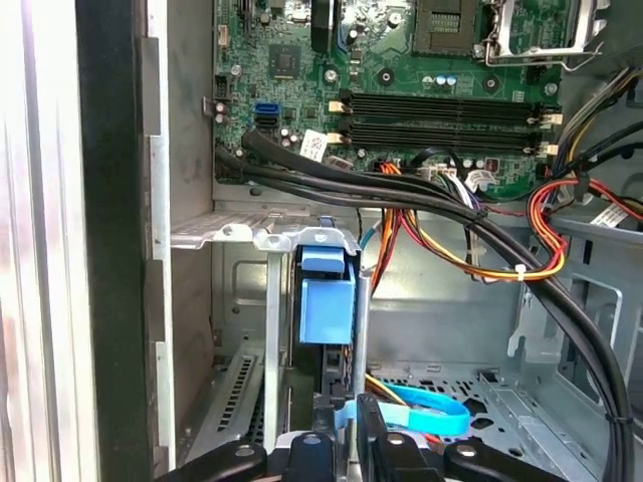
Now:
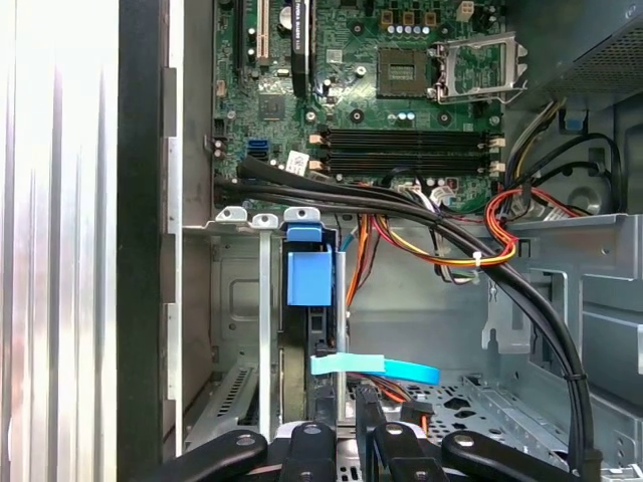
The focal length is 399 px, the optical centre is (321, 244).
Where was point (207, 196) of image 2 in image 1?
[207, 169]
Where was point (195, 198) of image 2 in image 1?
[193, 176]
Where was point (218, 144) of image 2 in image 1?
[220, 107]
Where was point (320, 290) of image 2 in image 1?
[339, 326]
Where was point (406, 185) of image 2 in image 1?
[439, 167]
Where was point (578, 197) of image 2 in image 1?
[634, 184]
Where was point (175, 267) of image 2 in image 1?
[163, 300]
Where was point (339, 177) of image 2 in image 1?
[361, 152]
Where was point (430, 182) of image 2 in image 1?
[467, 163]
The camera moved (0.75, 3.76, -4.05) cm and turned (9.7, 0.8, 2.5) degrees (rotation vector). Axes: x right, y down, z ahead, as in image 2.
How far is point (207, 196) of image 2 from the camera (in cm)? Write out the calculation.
Same point in image 1: (207, 169)
Lens distortion: small
With the camera's turn undone = (207, 169) rotated by (-9.7, -0.8, -2.5) degrees = (201, 242)
Disparity in y = 242 - 196 = 46 px
Pixels from centre = 242 - 244 = -2 px
Depth = (focal length × move down - pixels from centre × move ahead) / disparity = (399 × 3.76 - (-2) × (-4.05)) / 46 = (1500.24 - 8.1) / 46 = 1492.14 / 46 = 32.4 cm
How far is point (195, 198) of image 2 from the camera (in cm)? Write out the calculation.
Same point in image 1: (193, 176)
Lens distortion: small
With the camera's turn undone = (193, 176) rotated by (-9.7, -0.8, -2.5) degrees = (187, 250)
Disparity in y = 250 - 198 = 52 px
Pixels from centre = 250 - 244 = 6 px
Depth = (focal length × move down - pixels from centre × move ahead) / disparity = (399 × 3.76 - 6 × (-4.05)) / 52 = (1500.24 - (-24.3)) / 52 = 1524.54 / 52 = 29.3 cm
